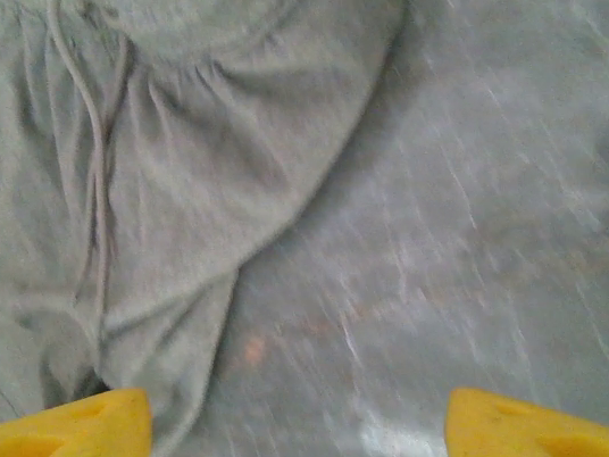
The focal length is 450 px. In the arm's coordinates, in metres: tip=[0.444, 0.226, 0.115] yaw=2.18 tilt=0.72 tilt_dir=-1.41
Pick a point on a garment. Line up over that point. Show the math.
Garment: at (230, 81)
Going straight down, the gripper lands at: (454, 304)
Error right in the picture ≈ -0.088 m
Error up in the picture ≈ 0.086 m
Picture right, in the arm's axes = (cos(yaw), sin(yaw)) = (cos(2.18), sin(2.18)) = (-0.572, 0.820)
Picture up, in the arm's axes = (-sin(yaw), cos(yaw)) = (-0.820, -0.572)
Move = error right × picture right + error up × picture up = -0.088 × (-0.572, 0.820) + 0.086 × (-0.820, -0.572) = (-0.020, -0.121) m
New position = tip + move = (0.444, 0.226) + (-0.020, -0.121) = (0.424, 0.105) m
Length of the move = √((-0.020)² + (-0.121)²) = 0.123 m
Lined up before moving (within 0.02 m)? 0.123 ≥ 0.02, so no
